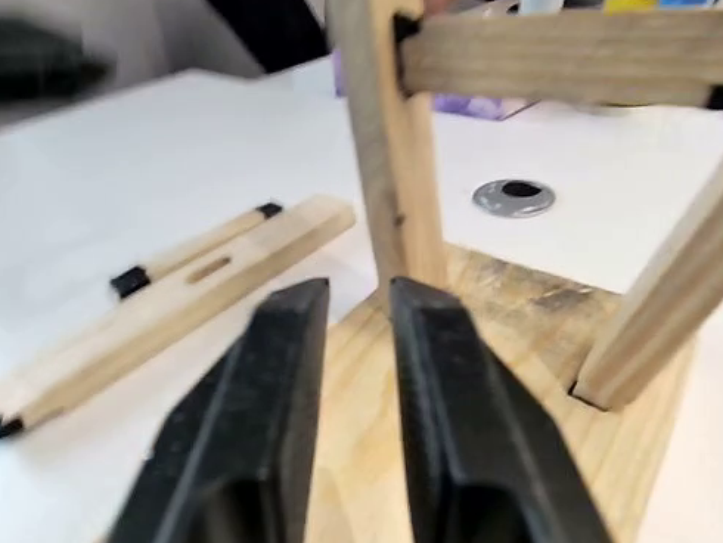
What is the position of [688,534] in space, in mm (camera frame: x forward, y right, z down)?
(151, 109, 88)

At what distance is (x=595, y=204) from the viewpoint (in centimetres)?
32.9

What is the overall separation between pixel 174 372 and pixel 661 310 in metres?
0.218

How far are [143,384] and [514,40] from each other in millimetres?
227

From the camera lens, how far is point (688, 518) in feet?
0.510

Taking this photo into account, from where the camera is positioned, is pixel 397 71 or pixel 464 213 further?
pixel 464 213

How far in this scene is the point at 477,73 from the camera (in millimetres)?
154

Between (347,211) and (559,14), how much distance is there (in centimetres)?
20.6

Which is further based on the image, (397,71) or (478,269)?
(478,269)

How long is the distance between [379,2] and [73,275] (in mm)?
290

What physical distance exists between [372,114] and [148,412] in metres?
0.174

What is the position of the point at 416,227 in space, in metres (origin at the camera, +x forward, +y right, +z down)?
(0.196, 0.024, -0.019)

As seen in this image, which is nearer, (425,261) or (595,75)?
(595,75)

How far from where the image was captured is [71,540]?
0.169 m

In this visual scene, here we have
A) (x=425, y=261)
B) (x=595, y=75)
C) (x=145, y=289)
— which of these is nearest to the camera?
(x=595, y=75)

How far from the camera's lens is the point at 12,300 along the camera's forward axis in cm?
30.5

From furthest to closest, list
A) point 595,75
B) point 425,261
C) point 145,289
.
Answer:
point 145,289, point 425,261, point 595,75

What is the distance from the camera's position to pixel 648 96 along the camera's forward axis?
5.03 inches

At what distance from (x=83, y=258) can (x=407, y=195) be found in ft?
0.921

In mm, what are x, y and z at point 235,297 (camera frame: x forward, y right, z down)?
(275, -78, 16)

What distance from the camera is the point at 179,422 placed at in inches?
2.43

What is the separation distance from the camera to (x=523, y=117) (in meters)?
0.487

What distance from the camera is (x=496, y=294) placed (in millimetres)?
220
